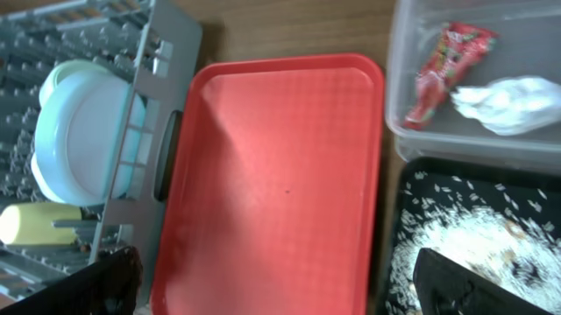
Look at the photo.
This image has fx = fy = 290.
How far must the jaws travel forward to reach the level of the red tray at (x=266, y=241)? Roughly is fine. Approx. 23 centimeters
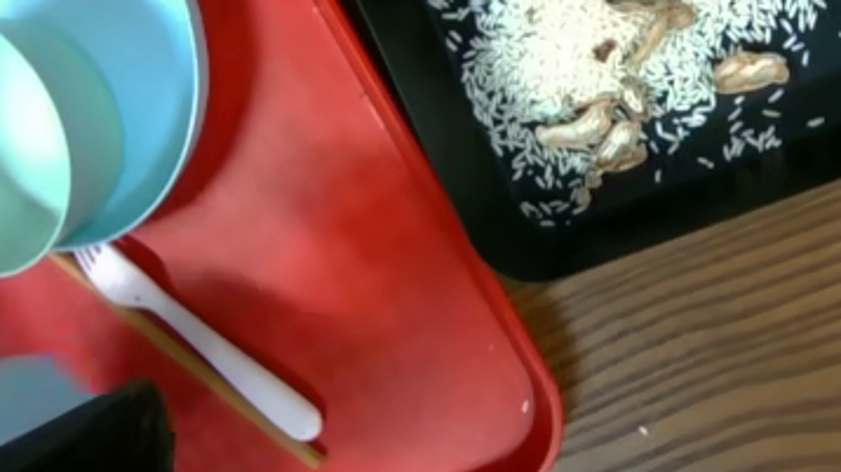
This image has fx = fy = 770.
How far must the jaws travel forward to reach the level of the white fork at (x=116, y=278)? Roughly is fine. Approx. 23 centimeters
